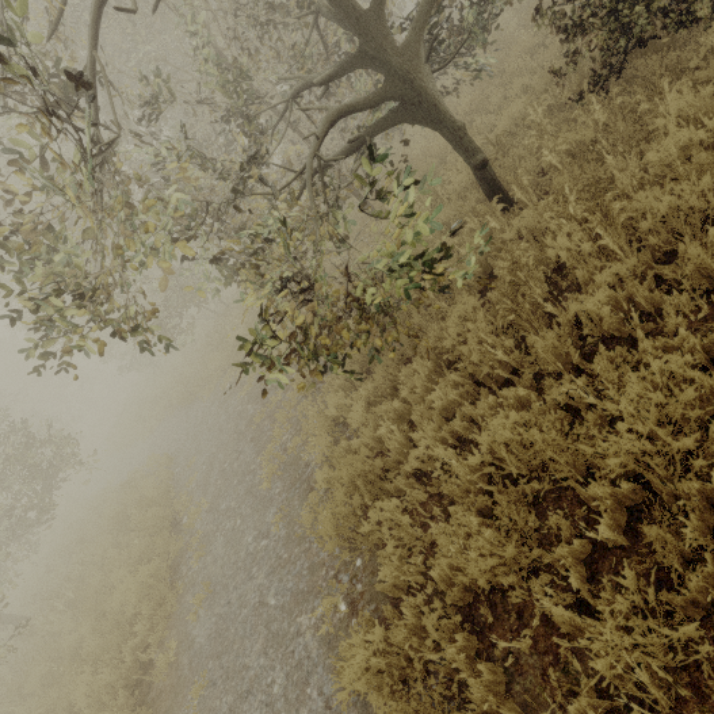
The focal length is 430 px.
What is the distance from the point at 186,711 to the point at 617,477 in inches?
229

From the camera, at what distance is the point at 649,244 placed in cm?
398

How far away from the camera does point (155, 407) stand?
20346 mm

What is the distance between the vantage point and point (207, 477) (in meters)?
9.85

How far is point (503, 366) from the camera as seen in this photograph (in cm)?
452

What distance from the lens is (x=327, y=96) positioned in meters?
8.64

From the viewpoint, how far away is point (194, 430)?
13434 millimetres

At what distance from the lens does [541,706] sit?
2.59 meters

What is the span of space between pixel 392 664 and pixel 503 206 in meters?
5.54

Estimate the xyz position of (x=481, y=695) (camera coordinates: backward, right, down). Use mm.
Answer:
(-2632, 791, 2156)

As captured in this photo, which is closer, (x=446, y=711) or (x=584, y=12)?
(x=446, y=711)

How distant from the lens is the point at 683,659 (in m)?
2.25

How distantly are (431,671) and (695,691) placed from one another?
1.76m

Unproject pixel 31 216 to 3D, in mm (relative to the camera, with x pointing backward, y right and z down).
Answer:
(-3571, -2608, -1117)

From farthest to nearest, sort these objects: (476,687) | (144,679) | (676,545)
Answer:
(144,679) > (476,687) > (676,545)

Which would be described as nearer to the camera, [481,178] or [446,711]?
[446,711]

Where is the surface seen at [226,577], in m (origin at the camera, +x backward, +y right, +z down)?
(-6.47, -1.99, 3.39)

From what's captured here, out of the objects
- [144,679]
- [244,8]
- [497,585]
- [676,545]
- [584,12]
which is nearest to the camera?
[676,545]

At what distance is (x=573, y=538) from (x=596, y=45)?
218 inches

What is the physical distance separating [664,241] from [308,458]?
5.27 metres

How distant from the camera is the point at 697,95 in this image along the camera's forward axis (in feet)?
13.9

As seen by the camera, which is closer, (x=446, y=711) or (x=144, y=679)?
(x=446, y=711)
